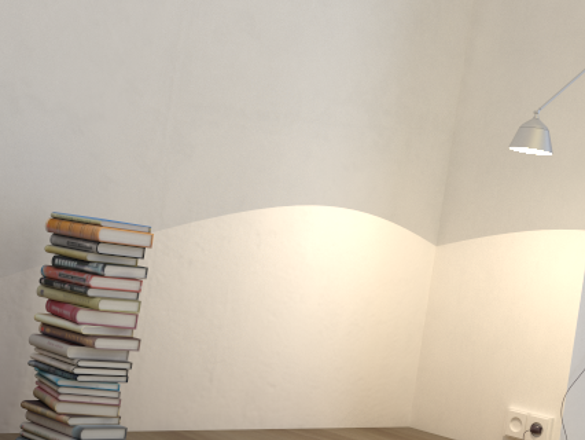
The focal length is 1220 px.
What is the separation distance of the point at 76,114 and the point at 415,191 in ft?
5.84

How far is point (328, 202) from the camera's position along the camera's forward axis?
4.70m

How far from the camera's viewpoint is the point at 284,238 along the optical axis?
453cm

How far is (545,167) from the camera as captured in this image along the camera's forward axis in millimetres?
4923

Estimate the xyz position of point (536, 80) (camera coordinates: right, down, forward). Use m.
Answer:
(0.99, -0.57, 5.00)

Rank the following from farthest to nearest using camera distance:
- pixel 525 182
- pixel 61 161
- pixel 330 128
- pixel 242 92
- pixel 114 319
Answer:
pixel 525 182
pixel 330 128
pixel 242 92
pixel 61 161
pixel 114 319

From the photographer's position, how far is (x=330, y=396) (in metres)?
4.82

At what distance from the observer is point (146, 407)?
13.5 ft

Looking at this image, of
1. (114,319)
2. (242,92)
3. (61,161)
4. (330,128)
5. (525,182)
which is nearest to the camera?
(114,319)

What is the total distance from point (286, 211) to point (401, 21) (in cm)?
97

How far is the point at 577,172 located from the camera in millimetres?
4826

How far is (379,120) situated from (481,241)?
2.26 ft

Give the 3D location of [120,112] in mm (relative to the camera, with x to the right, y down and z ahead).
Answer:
(-555, -347, 3904)

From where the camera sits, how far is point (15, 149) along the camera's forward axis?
3627 mm

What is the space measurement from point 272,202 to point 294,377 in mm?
693

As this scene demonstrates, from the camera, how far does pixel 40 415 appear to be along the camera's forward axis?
345 centimetres

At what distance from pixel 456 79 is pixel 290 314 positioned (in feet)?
4.40

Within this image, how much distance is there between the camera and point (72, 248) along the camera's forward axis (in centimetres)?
344

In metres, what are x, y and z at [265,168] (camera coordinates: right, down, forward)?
(-0.10, -0.19, 4.42)

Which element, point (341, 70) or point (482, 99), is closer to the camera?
point (341, 70)

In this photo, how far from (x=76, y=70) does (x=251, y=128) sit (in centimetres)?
80

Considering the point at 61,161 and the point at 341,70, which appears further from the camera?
the point at 341,70
